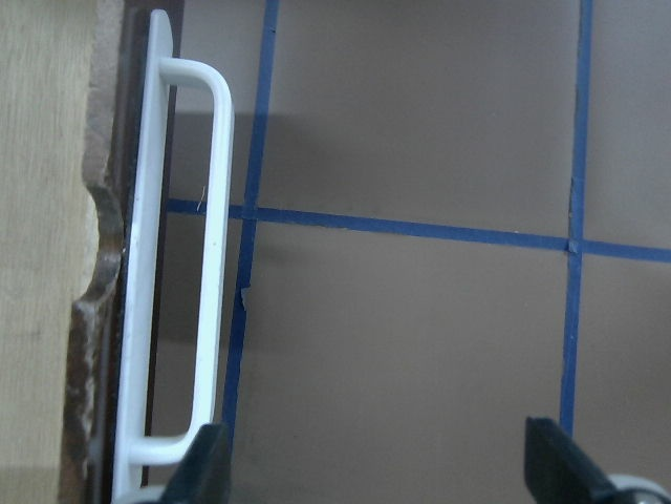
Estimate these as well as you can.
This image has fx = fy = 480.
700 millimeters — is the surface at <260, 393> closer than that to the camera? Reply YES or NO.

YES.

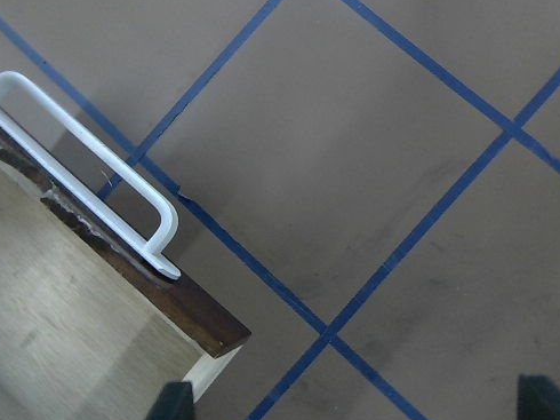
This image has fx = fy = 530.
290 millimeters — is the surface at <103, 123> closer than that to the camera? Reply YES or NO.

NO.

